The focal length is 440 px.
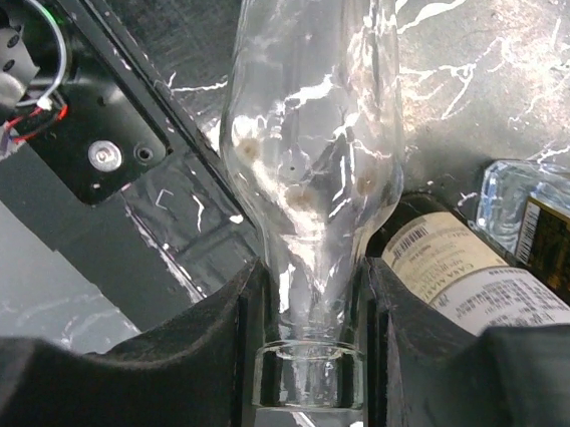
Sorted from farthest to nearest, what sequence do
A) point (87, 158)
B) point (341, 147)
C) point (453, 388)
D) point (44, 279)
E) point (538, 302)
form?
point (44, 279)
point (87, 158)
point (538, 302)
point (341, 147)
point (453, 388)

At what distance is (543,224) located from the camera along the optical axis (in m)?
0.226

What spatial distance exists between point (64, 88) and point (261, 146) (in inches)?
8.38

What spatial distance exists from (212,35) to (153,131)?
72 millimetres

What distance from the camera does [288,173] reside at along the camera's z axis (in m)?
0.121

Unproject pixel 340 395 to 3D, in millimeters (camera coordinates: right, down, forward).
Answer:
(16, 51, 121)

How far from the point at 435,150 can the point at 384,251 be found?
9.4 centimetres

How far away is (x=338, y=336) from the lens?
12.5cm

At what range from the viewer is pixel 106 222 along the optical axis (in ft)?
1.038

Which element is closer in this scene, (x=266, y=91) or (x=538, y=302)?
(x=266, y=91)

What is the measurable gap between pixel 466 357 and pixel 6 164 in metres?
0.332

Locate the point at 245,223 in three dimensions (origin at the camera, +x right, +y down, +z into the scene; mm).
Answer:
(-27, 7, 320)

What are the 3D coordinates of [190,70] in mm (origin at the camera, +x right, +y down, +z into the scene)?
(-59, -91, 285)

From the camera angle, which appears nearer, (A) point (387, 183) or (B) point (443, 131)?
(A) point (387, 183)

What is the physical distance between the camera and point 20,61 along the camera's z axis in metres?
0.209

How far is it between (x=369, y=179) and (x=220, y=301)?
0.052 meters

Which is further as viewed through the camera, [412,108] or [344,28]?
[412,108]

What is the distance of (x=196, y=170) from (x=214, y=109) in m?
0.044

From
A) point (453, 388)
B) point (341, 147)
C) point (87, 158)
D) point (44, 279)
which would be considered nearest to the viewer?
point (453, 388)

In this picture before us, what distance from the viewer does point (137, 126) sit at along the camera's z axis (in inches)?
11.48

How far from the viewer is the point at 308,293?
4.90 inches

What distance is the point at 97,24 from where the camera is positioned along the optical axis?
0.277 meters

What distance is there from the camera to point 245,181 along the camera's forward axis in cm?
12.6
